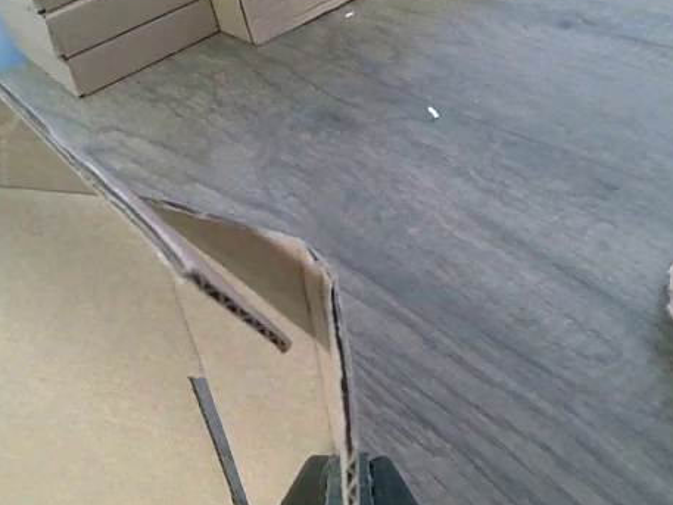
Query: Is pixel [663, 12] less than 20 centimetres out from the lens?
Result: nope
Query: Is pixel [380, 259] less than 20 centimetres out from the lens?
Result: nope
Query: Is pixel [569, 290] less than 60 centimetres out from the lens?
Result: yep
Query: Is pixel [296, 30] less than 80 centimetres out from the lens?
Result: yep
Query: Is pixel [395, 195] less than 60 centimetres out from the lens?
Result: yep
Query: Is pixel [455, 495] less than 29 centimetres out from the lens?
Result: yep
